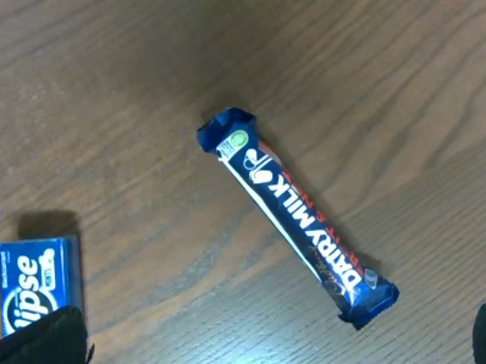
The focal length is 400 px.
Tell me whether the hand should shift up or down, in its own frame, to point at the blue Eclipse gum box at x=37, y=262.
down
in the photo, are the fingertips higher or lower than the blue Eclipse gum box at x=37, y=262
lower
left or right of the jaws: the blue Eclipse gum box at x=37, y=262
left
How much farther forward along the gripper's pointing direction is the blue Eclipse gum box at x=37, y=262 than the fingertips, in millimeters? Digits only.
113
